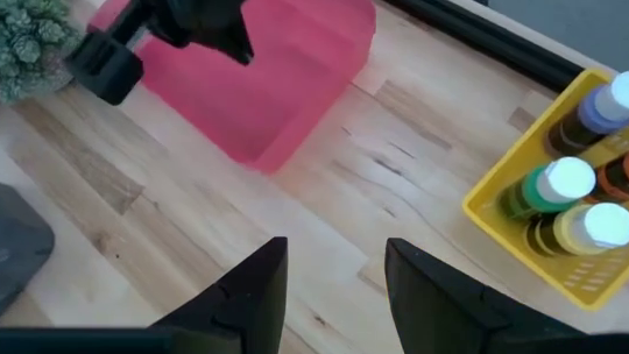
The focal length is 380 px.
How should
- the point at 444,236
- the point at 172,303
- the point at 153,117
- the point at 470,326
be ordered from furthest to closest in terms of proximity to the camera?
the point at 153,117, the point at 172,303, the point at 444,236, the point at 470,326

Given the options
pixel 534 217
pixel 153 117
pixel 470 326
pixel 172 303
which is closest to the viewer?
pixel 470 326

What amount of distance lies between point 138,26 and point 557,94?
1.180 ft

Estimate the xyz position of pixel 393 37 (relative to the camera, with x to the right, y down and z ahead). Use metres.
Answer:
(0.082, -0.146, 0.405)

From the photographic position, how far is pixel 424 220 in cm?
35.2

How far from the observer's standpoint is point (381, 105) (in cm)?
38.8

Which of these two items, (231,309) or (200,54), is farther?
(200,54)

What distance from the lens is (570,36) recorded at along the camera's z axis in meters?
1.225

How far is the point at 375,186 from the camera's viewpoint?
0.368 m

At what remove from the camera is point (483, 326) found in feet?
0.197

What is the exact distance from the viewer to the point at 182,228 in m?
0.392

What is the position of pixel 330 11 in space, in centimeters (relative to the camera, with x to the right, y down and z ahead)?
(1.6, -17.1, 39.8)

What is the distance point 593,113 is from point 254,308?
0.305m

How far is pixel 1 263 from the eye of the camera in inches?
15.28

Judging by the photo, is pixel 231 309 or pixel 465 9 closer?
pixel 231 309

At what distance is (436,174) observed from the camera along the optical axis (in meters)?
0.362

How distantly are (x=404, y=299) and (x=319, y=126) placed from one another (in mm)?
315

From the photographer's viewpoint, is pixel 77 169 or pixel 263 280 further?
pixel 77 169

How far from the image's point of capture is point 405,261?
0.089m

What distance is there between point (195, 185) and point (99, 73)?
19.5 centimetres

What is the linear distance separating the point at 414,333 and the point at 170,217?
35.8 cm

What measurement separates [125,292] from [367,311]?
0.249 m

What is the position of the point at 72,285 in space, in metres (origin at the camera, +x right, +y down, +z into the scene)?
(-0.261, 0.118, 0.396)
